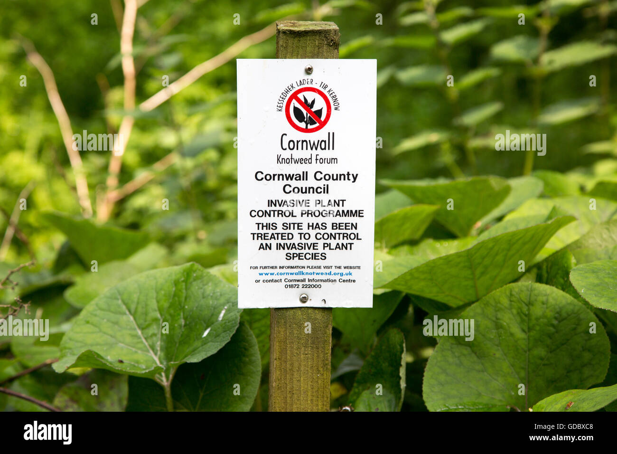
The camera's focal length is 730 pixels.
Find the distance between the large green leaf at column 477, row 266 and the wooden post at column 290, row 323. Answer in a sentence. My estimate is 242 millimeters.
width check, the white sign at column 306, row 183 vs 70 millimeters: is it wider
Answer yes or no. Yes.
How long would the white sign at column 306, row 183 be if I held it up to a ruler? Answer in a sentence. It comes to about 270 millimeters.
